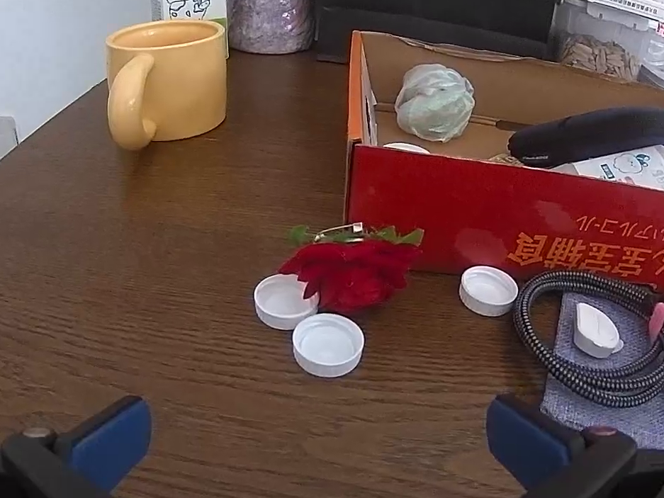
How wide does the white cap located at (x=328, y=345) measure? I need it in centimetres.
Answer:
I'd put it at 3 centimetres.
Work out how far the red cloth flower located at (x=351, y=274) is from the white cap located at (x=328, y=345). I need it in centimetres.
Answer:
Roughly 3 centimetres in a straight line.
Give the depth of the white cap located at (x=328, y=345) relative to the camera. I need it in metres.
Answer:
Close to 0.22 metres.
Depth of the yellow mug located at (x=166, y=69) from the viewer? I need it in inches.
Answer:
The yellow mug located at (x=166, y=69) sits about 14 inches away.
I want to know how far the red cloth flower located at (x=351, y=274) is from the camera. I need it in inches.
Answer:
Depth: 9 inches.
